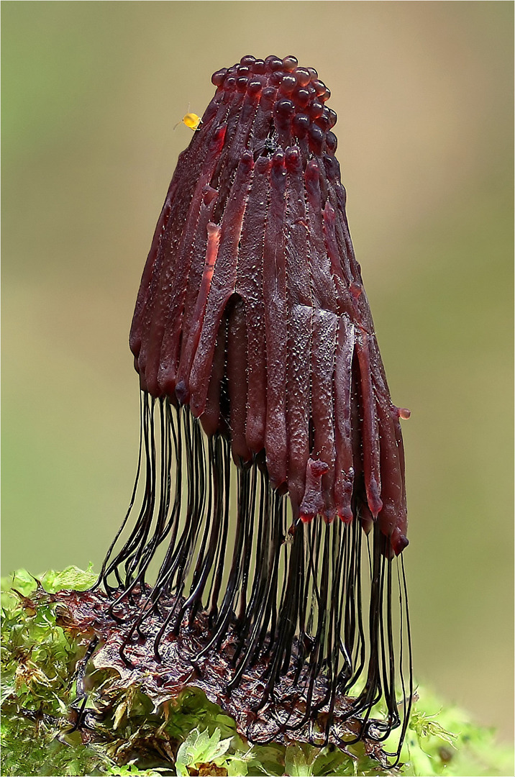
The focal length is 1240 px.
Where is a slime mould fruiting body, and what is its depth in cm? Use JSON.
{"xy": [266, 437], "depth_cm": 2.5}
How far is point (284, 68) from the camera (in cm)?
2.7
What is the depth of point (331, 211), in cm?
2.7
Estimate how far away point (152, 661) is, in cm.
2.7
